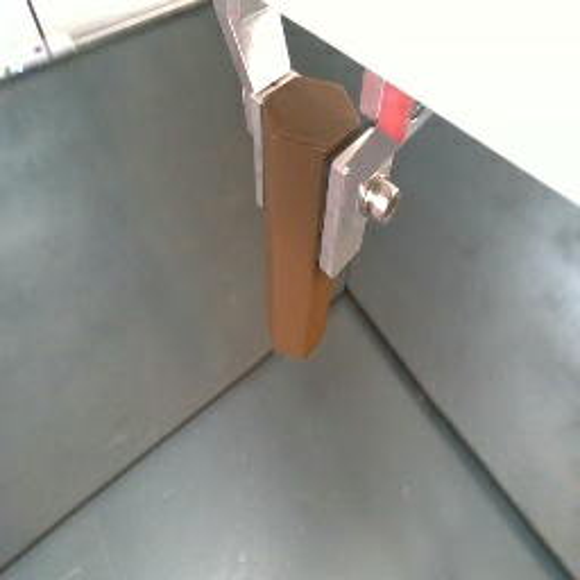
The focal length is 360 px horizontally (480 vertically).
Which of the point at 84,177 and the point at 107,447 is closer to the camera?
the point at 84,177

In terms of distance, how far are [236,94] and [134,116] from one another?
0.077 meters

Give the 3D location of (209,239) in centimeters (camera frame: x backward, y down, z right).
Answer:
(-27.6, -3.1, -5.7)

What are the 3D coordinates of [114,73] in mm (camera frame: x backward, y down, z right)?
(-238, -111, -114)

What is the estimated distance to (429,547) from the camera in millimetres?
248

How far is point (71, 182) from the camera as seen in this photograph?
233 mm

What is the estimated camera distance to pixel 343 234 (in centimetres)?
12.9

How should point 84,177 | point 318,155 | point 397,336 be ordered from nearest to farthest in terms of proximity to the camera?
point 318,155 → point 84,177 → point 397,336

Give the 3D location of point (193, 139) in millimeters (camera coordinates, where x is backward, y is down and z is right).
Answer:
(-264, -86, -67)

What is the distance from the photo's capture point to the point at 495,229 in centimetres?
26.7

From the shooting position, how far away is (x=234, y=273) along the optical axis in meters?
0.288

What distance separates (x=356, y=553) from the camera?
0.246 meters

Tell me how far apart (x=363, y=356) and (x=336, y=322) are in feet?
0.114

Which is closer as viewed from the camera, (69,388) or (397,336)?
(69,388)

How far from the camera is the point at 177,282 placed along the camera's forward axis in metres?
0.269

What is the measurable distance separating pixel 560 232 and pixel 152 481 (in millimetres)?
323

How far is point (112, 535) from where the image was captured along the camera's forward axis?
25.1 centimetres

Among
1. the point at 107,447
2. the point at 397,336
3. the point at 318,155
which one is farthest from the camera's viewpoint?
the point at 397,336

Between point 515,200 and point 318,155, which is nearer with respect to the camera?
point 318,155

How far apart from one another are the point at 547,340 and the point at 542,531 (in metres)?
0.097

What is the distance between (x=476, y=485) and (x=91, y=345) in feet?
0.962

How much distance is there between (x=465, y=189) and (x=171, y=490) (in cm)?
28.8

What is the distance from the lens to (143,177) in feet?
0.825
